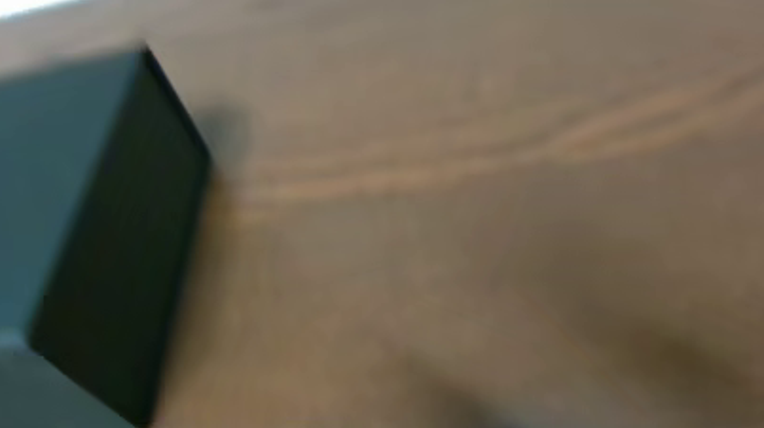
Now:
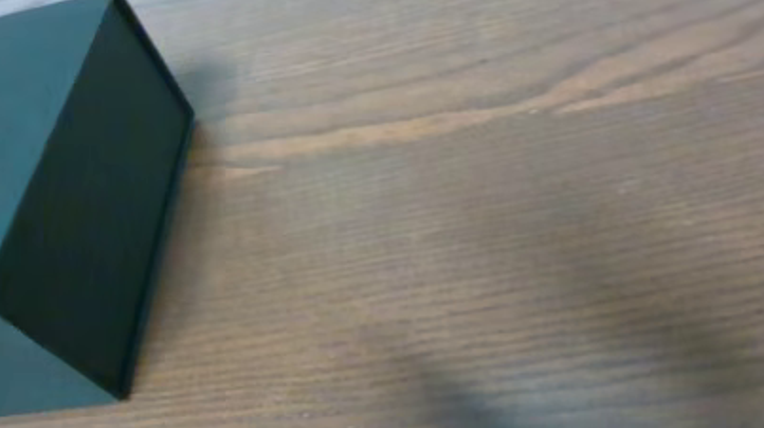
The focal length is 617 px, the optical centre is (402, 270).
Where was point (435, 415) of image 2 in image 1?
out of view
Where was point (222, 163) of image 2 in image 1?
[238, 206]
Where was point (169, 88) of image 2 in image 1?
[189, 134]
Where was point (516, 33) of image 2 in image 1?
[518, 84]
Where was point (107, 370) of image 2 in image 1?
[130, 403]
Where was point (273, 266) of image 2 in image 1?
[289, 303]
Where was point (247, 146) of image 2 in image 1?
[262, 190]
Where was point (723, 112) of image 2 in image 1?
[713, 161]
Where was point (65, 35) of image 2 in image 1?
[97, 85]
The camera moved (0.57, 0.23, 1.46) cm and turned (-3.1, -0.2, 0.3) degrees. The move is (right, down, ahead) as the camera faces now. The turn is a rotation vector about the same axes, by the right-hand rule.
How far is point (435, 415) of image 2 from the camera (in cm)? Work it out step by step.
In image 1: out of view, so can't triangulate
Estimated depth ≈ 22.1 cm
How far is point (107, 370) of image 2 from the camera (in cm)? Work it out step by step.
In image 1: (130, 403)
Lens distortion: small
Without the rotation = (130, 403) rotated by (3.1, 0.2, -0.3) degrees = (136, 370)
Parallax in x = 136 - 107 = 29 px
Pixels from centre = 136 - 402 = -266 px
Depth = (focal length × move right - pixels from centre × move ahead) / parallax = (617 × 0.57 - (-266) × 1.46) / 29 = (351.69 - (-388.36)) / 29 = 740.05 / 29 = 25.5 cm
